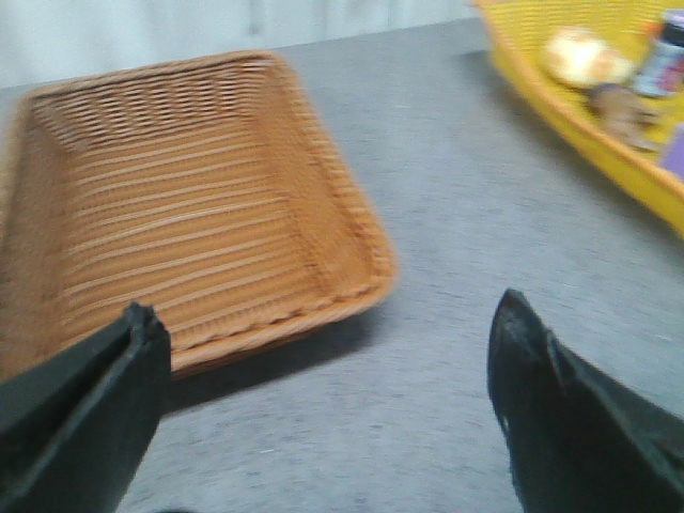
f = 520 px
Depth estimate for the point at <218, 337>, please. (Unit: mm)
275 millimetres.

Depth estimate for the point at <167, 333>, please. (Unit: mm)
99 millimetres.

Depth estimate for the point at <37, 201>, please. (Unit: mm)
403 millimetres.

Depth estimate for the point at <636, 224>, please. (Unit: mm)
428 millimetres.

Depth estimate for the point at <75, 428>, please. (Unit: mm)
71 millimetres.

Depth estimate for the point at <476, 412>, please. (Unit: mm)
313 millimetres.

